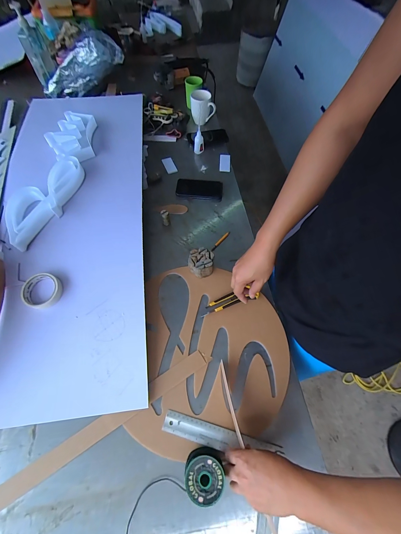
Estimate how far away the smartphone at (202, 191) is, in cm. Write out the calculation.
Edge pixels: (176, 187), (223, 191)
Physical size across the view: about 16.7 cm
Size in the image = sqrt((223 - 176)^2 + (191 - 187)^2) = 47 px
Focal length: about 230 px
Depth = focal length * physical size / size in the image = 230 * 16.7 / 47 = 81.7 cm
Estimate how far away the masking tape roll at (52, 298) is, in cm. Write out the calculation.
Edge pixels: (21, 290), (62, 290)
Physical size across the view: about 10.5 cm
Size in the image = 62 - 21 = 41 px
Depth = focal length * physical size / size in the image = 230 * 10.5 / 41 = 58.9 cm
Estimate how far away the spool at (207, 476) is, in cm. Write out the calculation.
Edge pixels: (204, 446), (204, 507)
Physical size across the view: about 11.5 cm
Size in the image = 507 - 446 = 61 px
Depth = focal length * physical size / size in the image = 230 * 11.5 / 61 = 43.4 cm
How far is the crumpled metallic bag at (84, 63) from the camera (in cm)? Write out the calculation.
Edge pixels: (102, 31), (51, 97)
Physical size across the view: about 35.1 cm
Size in the image = sqrt((102 - 51)^2 + (97 - 31)^2) = 83 px
Depth = focal length * physical size / size in the image = 230 * 35.1 / 83 = 97.3 cm
